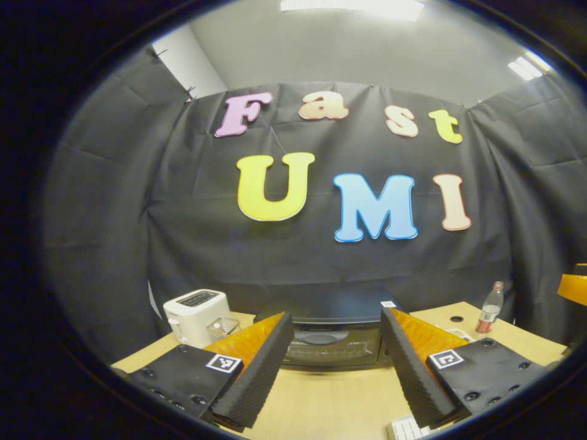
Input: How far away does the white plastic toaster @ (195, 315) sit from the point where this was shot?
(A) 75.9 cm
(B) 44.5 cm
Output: (B)
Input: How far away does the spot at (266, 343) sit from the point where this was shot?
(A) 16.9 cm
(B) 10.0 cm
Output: (B)
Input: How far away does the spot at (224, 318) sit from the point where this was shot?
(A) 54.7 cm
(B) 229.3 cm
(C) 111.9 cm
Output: (A)
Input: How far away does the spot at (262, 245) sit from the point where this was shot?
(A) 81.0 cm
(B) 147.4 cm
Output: (A)
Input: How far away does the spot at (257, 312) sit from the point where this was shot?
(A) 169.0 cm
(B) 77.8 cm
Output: (B)
